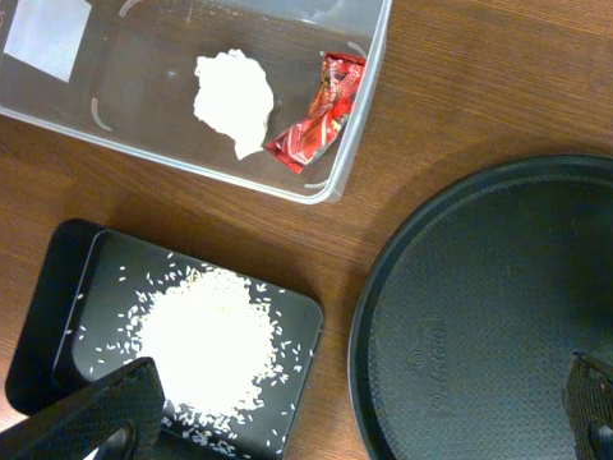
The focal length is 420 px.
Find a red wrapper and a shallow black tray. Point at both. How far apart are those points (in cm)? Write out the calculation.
Red wrapper: pixel (304, 141), depth: about 37.5 cm
Shallow black tray: pixel (520, 268), depth: about 37.2 cm
Difference across the image: about 22.6 cm
Depth difference = 37.5 - 37.2 = 0.3 cm
Distance = sqrt(difference across the image^2 + depth difference^2) = sqrt(22.6^2 + 0.3^2) = 22.6 cm
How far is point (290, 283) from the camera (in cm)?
39.9
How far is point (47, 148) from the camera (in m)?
0.442
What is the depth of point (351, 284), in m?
0.392
